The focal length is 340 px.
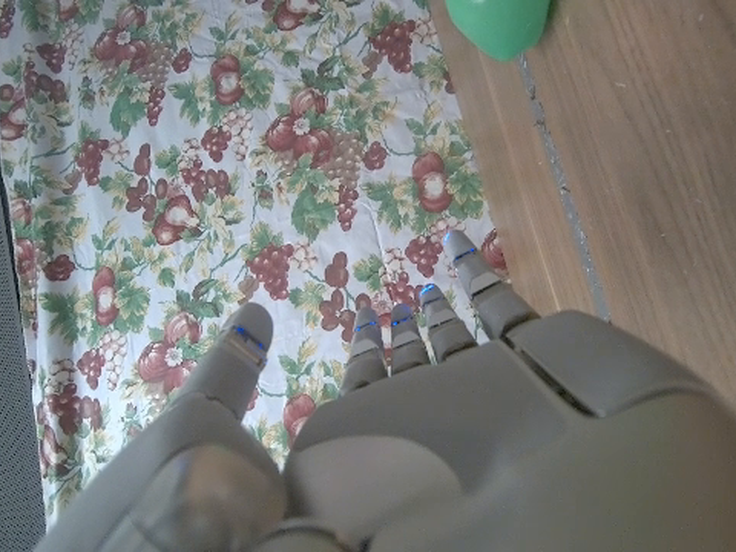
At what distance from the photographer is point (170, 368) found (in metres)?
0.599

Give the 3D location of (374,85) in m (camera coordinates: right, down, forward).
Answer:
(0.015, -0.307, 0.609)

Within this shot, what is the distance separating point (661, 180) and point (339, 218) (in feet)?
1.518

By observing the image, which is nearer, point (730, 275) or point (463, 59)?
point (730, 275)

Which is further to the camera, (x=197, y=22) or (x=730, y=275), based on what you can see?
(x=197, y=22)

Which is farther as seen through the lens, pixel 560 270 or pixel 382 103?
pixel 382 103

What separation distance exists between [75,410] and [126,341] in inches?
5.34

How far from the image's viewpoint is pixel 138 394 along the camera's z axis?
603mm

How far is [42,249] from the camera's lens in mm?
671

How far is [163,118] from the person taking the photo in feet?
2.227

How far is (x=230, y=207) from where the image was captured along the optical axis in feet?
2.049

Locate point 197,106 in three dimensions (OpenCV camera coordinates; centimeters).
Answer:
(-31.1, -28.7, 66.8)

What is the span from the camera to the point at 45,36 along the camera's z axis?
2.496 ft

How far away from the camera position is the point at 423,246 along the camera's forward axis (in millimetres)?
555

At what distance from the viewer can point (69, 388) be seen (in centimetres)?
63.0

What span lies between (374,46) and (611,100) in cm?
52.1

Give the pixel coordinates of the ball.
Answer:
(496,23)

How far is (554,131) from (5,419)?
1558mm
